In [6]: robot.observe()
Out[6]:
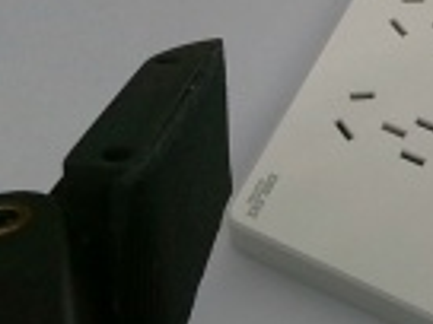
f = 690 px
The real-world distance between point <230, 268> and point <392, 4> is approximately 4.1 in.
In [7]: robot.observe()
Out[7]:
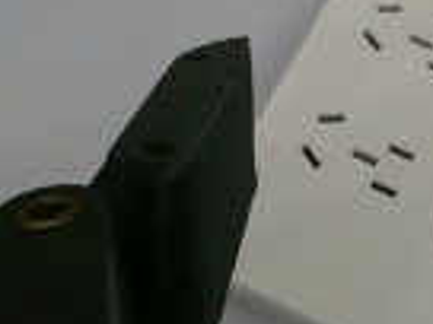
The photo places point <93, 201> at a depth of 3.1 in.
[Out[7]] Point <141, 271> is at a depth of 3.2 in.
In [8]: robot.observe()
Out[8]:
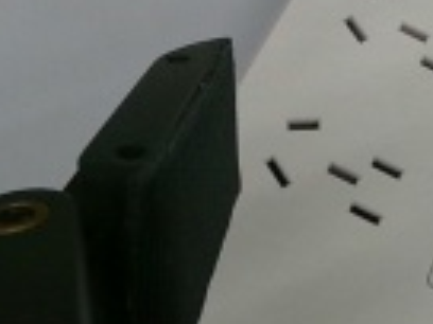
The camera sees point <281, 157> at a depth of 6.7 in.
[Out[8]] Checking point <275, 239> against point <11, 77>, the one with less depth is point <275, 239>.
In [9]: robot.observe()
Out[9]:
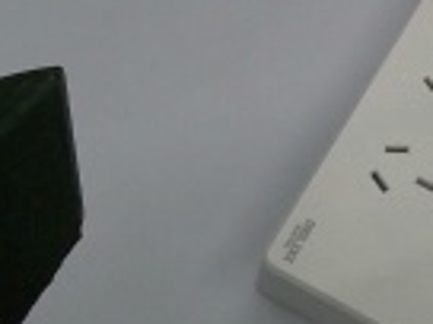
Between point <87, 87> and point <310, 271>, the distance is 4.5 in.
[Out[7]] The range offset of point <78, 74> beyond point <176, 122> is 6.4 in.
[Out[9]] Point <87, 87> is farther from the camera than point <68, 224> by 6.9 in.
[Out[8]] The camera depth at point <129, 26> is 8.2 in.
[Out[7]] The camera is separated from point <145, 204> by 3.1 in.
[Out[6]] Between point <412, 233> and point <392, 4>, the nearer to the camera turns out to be point <412, 233>.
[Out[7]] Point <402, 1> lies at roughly 8.6 in from the camera.
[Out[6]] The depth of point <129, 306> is 3.2 in.
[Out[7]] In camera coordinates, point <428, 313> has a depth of 7.3 in.
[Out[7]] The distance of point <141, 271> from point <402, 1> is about 6.5 in.
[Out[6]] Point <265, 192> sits 8.3 in from the camera.
